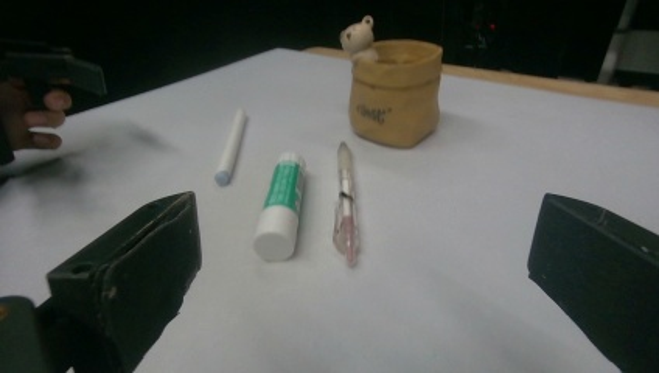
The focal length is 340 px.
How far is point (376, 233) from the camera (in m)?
0.223
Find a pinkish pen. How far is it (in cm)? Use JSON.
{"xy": [347, 205], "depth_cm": 24.5}
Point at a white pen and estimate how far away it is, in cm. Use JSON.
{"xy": [230, 145], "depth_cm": 33.1}
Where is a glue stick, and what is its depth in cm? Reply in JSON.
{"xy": [282, 204], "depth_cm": 22.0}
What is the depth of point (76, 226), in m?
0.268
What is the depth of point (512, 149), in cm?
28.5
